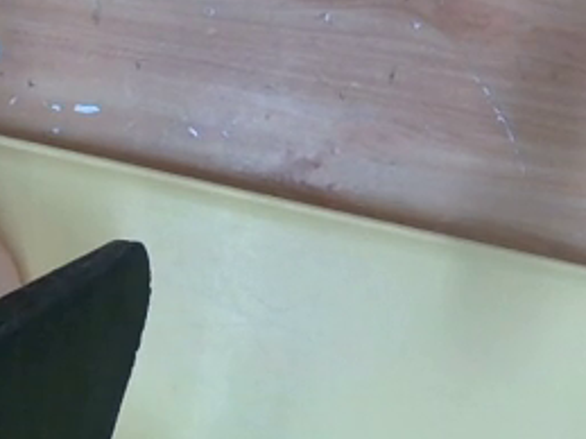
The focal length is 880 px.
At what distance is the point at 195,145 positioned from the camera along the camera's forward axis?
302mm

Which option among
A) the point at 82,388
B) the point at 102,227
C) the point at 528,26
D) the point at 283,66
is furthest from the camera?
the point at 102,227

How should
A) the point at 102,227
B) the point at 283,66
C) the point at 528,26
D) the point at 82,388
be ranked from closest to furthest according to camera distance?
the point at 82,388 → the point at 528,26 → the point at 283,66 → the point at 102,227

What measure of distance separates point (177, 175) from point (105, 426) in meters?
0.170

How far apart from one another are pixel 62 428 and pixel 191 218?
17.9 centimetres

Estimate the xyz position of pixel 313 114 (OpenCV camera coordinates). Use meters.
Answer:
(0.007, -0.035, 0.290)

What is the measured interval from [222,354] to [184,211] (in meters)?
0.050

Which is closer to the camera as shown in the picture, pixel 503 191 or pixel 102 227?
pixel 503 191

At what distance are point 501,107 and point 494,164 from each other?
0.018 m

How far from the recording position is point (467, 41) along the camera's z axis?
27.4 centimetres

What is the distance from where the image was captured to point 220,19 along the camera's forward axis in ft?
0.963

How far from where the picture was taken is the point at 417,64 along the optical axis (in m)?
0.279

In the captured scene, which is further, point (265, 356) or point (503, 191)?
point (265, 356)

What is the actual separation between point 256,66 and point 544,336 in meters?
0.128

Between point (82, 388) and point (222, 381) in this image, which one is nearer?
point (82, 388)

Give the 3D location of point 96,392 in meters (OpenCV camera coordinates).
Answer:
(-0.028, 0.025, 0.138)

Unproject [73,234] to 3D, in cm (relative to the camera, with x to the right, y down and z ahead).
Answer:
(-7.3, 0.4, 31.5)

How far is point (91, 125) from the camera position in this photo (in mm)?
310

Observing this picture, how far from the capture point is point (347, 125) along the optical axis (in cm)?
28.8

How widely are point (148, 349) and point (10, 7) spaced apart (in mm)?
125

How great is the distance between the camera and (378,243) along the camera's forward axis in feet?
0.944

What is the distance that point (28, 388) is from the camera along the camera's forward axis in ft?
0.380

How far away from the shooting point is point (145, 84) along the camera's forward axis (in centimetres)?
30.3
